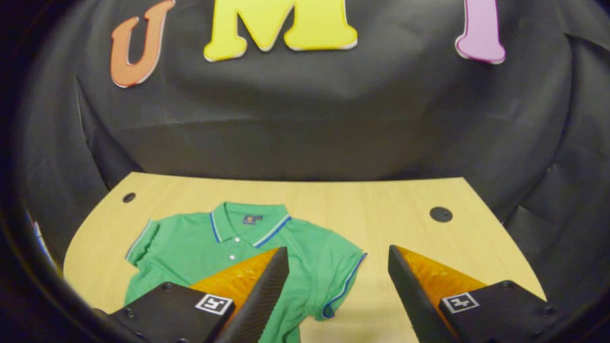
the tabletop at column 375, row 213 or the green shirt at column 221, row 259 in front - The green shirt.
the spot at pixel column 197, row 122 or the spot at pixel column 281, row 5 in front - The spot at pixel column 281, row 5.
the spot at pixel column 377, row 28 or the spot at pixel column 430, row 273 in front - The spot at pixel column 430, row 273.
the spot at pixel column 367, row 70 or the spot at pixel column 310, row 209 in front - The spot at pixel column 367, row 70.
the spot at pixel column 232, row 10 camera range - 0.337 m.
measured distance the tabletop at column 375, row 213 to the green shirt at column 221, row 259 - 0.331 m.
